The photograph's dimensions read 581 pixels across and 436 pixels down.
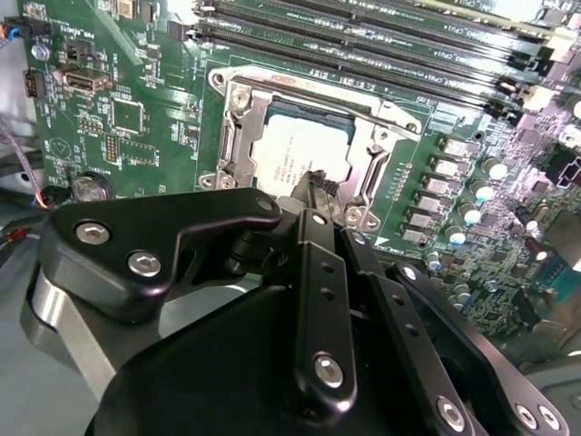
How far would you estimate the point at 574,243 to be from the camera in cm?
17.2

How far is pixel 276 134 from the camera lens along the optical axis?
172 millimetres

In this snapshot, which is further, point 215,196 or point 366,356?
point 215,196

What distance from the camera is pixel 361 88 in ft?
0.533

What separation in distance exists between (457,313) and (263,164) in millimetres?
111

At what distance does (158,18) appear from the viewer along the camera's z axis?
15.8cm

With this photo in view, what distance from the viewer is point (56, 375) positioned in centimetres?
16.0

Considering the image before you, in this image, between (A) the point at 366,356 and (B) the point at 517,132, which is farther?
(B) the point at 517,132

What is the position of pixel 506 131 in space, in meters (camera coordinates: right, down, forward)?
(0.101, -0.039, 0.167)

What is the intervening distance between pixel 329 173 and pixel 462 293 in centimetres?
10.9

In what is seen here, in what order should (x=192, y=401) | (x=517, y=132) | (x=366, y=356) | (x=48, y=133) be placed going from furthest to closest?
(x=48, y=133) > (x=517, y=132) > (x=366, y=356) > (x=192, y=401)

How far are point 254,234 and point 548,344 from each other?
190mm

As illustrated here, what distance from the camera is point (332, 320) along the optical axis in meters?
0.077

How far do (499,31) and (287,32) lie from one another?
87 mm

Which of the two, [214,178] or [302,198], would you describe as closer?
[302,198]

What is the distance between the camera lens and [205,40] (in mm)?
158

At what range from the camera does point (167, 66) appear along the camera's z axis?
16.9cm

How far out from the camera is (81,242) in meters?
0.070

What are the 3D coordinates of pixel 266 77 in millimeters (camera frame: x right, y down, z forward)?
(-10, -63, 164)

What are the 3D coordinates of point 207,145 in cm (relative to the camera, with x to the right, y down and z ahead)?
(-4.3, -3.6, 18.8)

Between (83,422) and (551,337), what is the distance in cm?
23.5

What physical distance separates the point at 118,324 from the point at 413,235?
0.522 feet

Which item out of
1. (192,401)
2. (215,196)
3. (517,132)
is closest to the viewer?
(192,401)
